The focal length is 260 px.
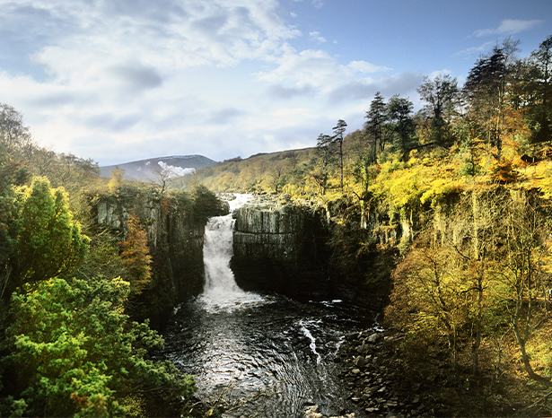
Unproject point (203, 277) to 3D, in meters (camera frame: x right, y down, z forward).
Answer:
(-9.34, 8.82, 32.97)

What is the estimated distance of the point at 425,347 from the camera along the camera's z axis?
16.3 meters

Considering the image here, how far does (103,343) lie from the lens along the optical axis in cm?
955

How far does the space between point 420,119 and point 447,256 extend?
47.7m

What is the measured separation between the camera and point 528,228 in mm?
12164

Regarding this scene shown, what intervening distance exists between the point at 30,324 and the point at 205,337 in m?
14.5

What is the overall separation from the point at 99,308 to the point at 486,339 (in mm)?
19461

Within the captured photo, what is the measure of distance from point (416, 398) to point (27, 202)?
21.0m

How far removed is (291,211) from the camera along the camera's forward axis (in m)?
34.7

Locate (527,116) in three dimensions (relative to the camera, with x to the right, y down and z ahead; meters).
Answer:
(23.78, -8.79, 24.28)

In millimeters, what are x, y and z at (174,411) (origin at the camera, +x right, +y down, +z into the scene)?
(-5143, 10264, 13016)

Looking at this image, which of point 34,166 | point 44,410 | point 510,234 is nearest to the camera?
point 44,410

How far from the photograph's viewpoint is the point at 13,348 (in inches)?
358

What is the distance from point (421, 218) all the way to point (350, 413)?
1602cm

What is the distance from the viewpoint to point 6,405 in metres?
7.35

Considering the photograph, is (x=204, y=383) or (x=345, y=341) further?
(x=345, y=341)

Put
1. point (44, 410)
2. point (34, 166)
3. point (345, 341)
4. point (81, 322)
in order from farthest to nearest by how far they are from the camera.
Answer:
point (34, 166) → point (345, 341) → point (81, 322) → point (44, 410)

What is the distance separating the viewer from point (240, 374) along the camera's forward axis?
16641 mm

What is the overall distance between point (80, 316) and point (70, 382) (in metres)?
2.33

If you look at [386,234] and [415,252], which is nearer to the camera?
[415,252]

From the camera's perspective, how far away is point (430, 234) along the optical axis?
20000 millimetres

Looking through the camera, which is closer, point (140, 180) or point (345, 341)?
point (345, 341)

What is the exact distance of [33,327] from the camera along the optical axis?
350 inches
